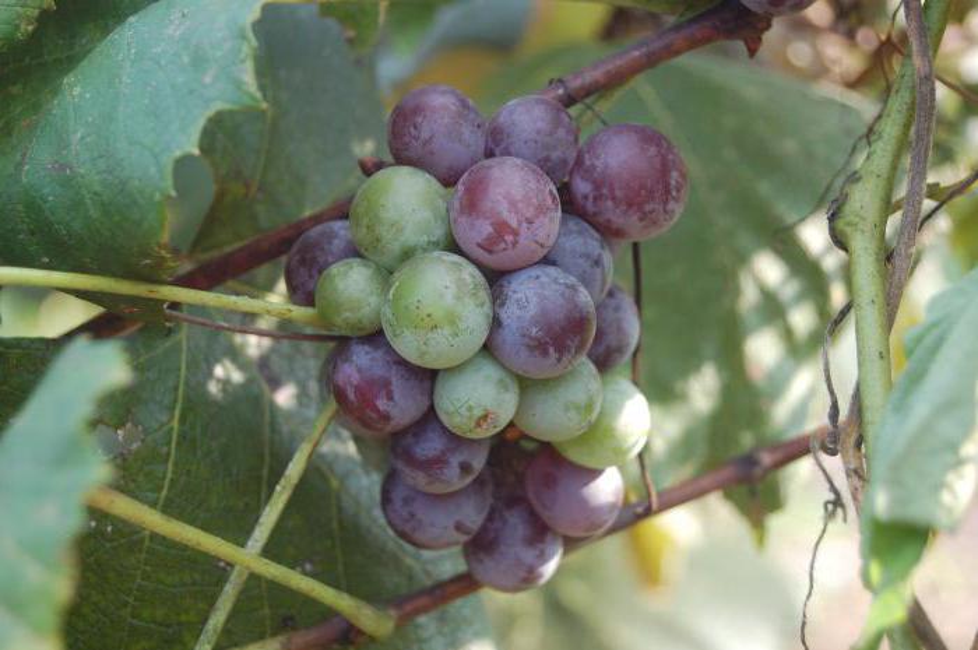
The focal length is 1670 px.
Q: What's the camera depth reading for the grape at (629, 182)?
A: The estimated depth of the grape at (629, 182) from the camera is 0.256 metres.
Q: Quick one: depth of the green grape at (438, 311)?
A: The green grape at (438, 311) sits 0.239 metres from the camera.
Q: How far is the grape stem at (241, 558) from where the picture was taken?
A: Relative to the camera, the grape stem at (241, 558) sits at a depth of 0.256 metres.
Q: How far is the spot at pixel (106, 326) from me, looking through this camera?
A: The estimated depth of the spot at pixel (106, 326) from the camera is 0.287 metres.
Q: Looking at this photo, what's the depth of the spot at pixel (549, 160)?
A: From the viewpoint of this photo, the spot at pixel (549, 160) is 0.258 metres away.
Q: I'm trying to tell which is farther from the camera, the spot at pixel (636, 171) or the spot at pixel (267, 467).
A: Of the spot at pixel (636, 171) and the spot at pixel (267, 467), the more distant from the viewpoint is the spot at pixel (267, 467).
